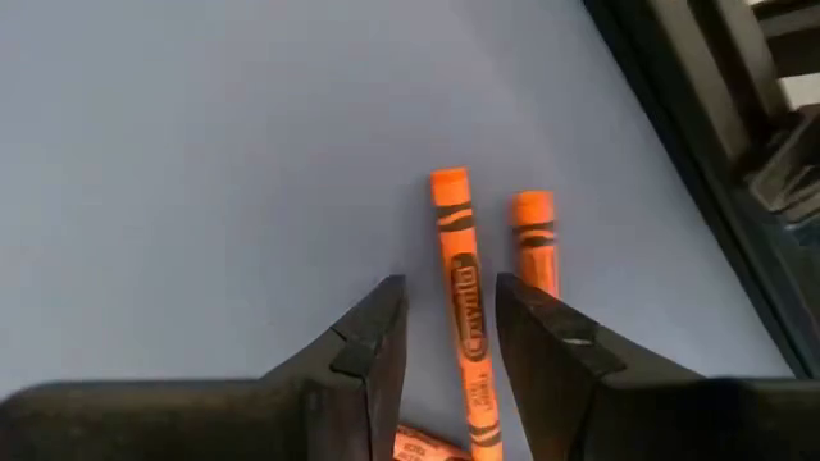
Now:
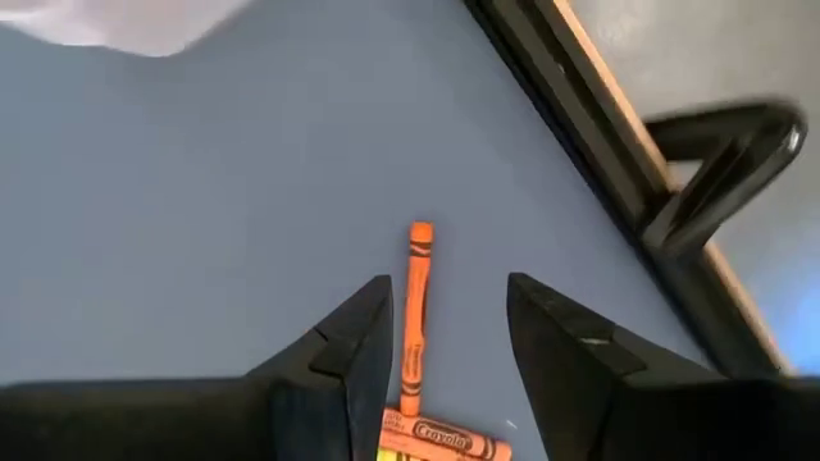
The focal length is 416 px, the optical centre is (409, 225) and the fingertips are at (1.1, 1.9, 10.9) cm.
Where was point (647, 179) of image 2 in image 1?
[757, 95]
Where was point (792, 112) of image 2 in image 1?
out of view
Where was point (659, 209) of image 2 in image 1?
[771, 147]
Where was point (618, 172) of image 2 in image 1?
[717, 93]
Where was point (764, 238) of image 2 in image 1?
out of view
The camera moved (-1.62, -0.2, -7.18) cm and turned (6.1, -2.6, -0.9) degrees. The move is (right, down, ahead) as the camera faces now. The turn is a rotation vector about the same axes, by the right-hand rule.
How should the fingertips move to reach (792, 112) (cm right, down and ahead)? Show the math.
Match in image 1: out of view, so can't triangulate
Depth by eye ≈ 15.5 cm
Right of the camera ≈ 14.5 cm
Down from the camera ≈ -4.3 cm
From the fingertips = (right, down, depth) − fingertips = (14.5, -4.3, 15.5) − (1.1, 1.9, 10.9) = (13.4, -6.2, 4.6) cm
Between the fingers? no
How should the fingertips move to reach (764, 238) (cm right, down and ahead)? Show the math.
Match in image 1: out of view, so can't triangulate
Depth by eye ≈ 19.4 cm
Right of the camera ≈ 16.8 cm
Down from the camera ≈ 0.6 cm
From the fingertips = (right, down, depth) − fingertips = (16.8, 0.6, 19.4) − (1.1, 1.9, 10.9) = (15.7, -1.3, 8.5) cm
Between the fingers? no
